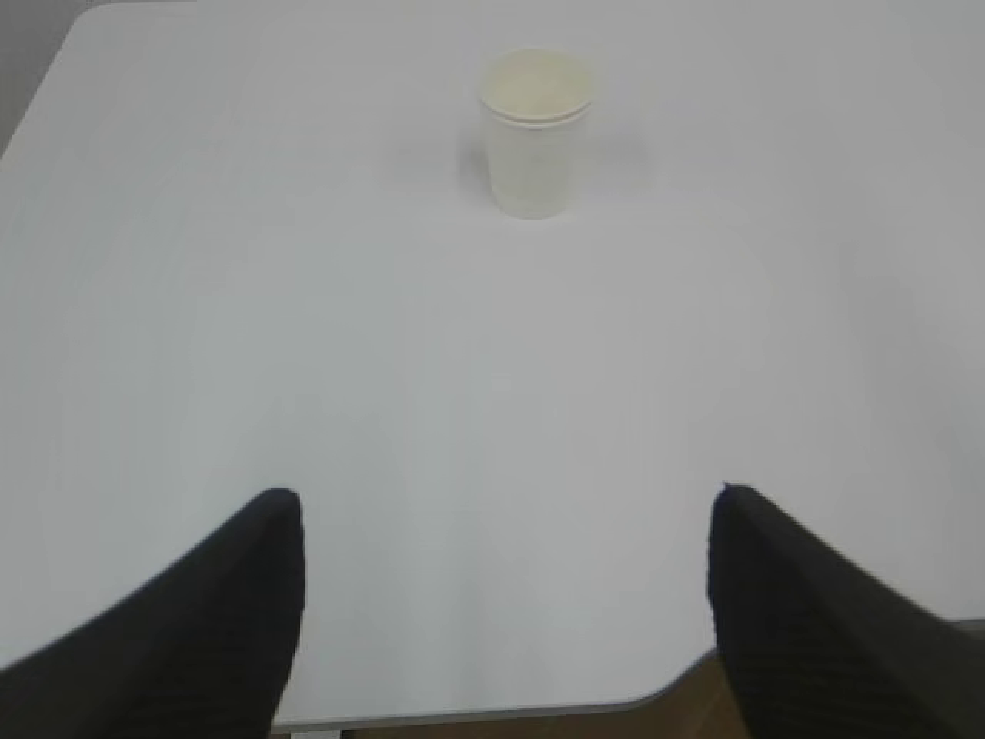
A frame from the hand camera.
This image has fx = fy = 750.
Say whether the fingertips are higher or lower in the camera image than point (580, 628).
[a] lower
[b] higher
b
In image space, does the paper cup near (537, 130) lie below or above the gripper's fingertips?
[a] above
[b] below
a
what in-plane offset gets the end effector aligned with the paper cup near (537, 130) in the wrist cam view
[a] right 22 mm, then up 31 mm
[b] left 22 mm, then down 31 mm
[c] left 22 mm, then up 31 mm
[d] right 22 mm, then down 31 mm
a
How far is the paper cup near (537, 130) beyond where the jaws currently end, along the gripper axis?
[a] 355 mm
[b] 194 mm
a
